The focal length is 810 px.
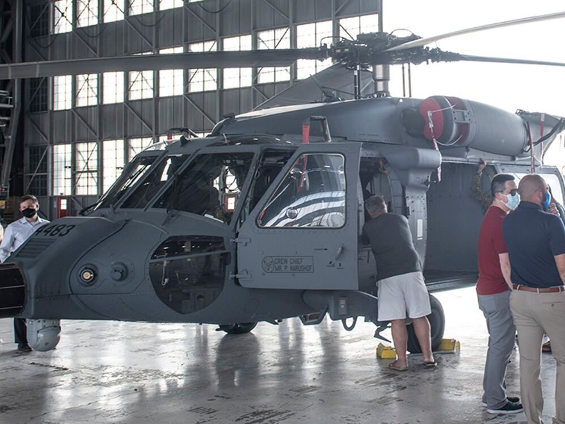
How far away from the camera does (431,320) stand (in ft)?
26.6

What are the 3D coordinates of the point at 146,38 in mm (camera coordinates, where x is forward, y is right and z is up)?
(32042, -5365, 6827)

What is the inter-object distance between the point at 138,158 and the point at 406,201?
2677 millimetres

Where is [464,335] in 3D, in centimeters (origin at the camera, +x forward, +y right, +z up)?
(942, 211, -143)

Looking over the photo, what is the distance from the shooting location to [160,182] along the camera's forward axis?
718 centimetres

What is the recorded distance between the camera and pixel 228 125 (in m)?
8.32

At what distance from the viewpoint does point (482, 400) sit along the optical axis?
20.1 feet

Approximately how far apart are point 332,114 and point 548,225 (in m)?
3.28

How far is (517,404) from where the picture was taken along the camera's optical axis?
597 cm

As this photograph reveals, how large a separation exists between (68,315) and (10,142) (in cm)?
3134

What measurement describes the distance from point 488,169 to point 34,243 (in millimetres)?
5211

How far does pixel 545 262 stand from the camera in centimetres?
509

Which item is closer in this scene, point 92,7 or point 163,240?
point 163,240

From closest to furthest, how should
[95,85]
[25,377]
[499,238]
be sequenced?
[499,238]
[25,377]
[95,85]

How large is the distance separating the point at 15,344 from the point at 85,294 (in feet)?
9.27

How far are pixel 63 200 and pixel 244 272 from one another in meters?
27.9

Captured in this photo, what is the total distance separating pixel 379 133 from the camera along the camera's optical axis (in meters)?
8.09

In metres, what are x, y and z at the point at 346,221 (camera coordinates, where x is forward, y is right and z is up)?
(6.84, 0.54, -0.08)

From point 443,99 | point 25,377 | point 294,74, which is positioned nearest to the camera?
point 25,377

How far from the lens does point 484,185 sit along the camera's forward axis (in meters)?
9.32

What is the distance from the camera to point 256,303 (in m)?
6.98

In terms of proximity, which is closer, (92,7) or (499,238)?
(499,238)

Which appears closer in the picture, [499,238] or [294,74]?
[499,238]
